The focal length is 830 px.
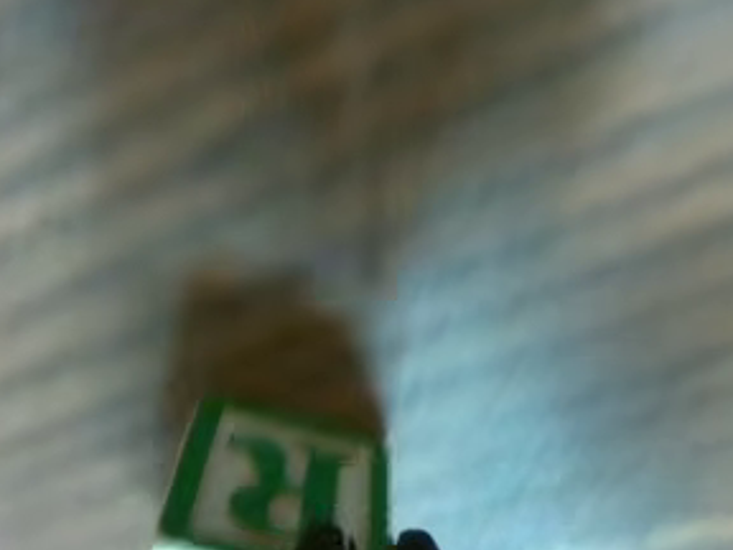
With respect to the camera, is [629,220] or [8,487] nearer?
[629,220]

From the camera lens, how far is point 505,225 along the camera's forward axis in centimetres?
10.9

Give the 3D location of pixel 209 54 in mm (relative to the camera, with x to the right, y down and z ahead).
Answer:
(-19, -26, 99)

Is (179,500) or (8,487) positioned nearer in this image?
(179,500)

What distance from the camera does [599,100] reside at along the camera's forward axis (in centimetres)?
10.0

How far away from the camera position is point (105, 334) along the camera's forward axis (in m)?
0.119

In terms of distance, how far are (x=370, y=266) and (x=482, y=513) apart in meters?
0.049

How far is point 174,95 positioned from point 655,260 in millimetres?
66

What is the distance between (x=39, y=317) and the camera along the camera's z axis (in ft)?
0.387

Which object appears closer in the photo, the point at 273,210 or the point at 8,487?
the point at 273,210

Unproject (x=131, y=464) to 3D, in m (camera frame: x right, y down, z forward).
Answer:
(-0.037, 0.030, 0.131)

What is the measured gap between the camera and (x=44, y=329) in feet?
0.391

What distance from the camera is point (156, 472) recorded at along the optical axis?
0.131 metres

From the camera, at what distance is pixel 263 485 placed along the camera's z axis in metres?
0.111

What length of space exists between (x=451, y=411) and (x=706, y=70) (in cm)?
5.9

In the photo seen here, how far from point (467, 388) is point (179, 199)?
0.049 m

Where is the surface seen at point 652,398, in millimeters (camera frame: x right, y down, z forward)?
(43, 18, 122)

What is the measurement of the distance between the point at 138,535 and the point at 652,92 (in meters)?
0.105

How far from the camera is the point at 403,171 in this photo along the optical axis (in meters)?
0.106

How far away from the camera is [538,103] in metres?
0.101

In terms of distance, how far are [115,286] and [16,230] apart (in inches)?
0.58
